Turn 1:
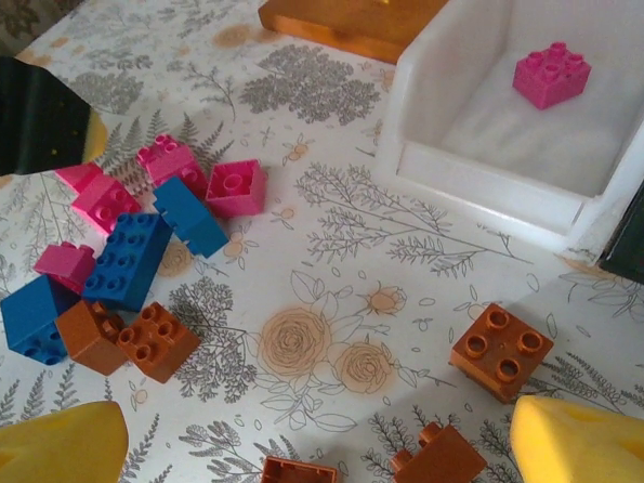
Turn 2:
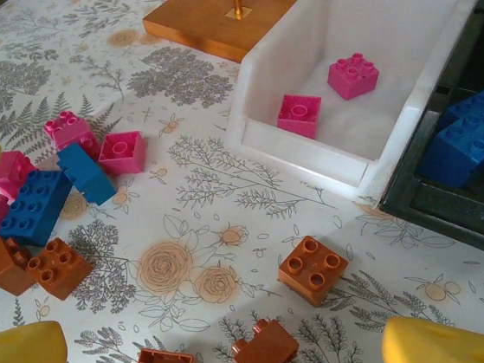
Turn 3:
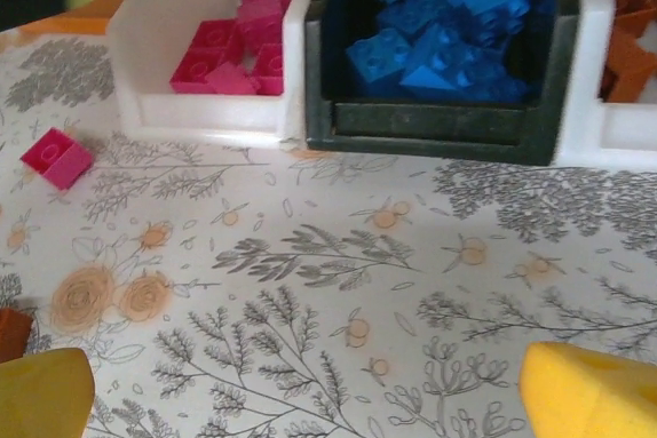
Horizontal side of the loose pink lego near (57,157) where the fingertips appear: right
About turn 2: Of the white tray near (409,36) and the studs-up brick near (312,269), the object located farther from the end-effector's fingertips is the white tray.
